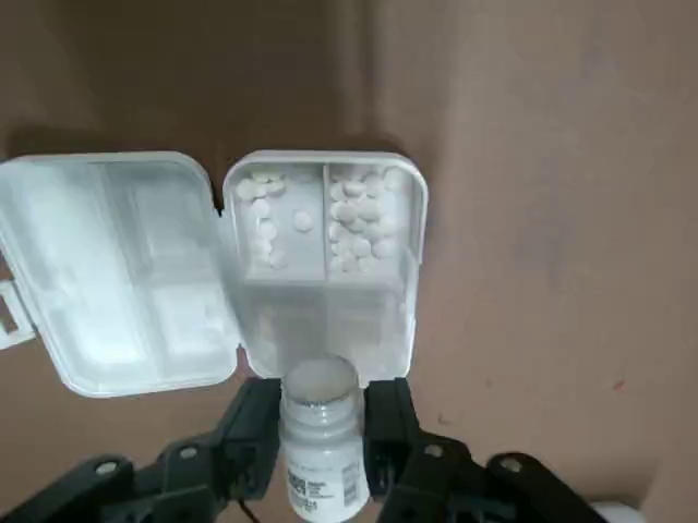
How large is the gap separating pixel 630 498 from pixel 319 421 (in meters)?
0.31

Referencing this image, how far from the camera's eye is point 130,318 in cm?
18.1

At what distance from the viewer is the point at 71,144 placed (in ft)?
0.51

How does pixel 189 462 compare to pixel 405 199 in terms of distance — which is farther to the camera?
pixel 405 199

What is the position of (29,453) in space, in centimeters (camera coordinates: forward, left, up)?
(24.3, 18.7, -10.9)

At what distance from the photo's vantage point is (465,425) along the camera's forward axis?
0.829ft

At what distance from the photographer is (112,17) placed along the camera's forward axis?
137mm

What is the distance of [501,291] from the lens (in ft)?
0.67

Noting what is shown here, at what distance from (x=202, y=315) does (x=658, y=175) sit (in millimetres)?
203

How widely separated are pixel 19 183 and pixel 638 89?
22.4 cm

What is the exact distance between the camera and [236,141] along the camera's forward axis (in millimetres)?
159

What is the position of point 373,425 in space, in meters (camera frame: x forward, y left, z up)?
(0.115, -0.006, -0.044)

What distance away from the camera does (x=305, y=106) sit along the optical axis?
154 mm

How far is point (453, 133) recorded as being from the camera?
0.533 feet

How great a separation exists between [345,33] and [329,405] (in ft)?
0.40

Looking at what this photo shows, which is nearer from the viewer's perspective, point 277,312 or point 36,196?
point 36,196

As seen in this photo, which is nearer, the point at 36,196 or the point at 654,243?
the point at 36,196

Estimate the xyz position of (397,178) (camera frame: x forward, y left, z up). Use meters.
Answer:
(0.149, -0.016, 0.031)

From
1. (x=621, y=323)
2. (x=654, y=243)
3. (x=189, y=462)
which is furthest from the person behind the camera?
(x=621, y=323)

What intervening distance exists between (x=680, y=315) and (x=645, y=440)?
10.5cm

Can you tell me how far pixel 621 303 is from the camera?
21.0 centimetres

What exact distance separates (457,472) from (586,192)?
0.14 metres

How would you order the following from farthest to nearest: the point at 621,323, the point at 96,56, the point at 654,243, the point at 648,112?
the point at 621,323
the point at 654,243
the point at 648,112
the point at 96,56
